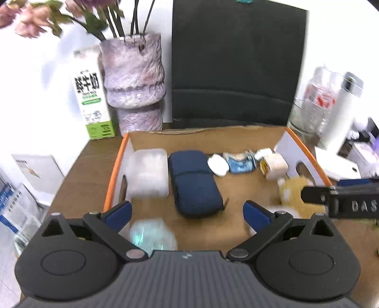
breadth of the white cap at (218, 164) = 4.2cm.
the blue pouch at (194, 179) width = 6.8cm.
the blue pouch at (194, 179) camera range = 27.4cm.
